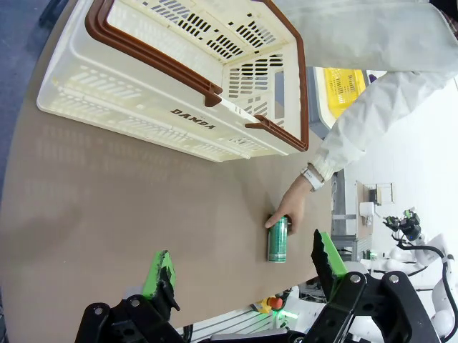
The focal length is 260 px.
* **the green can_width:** 52 mm.
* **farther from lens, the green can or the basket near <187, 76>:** The green can.
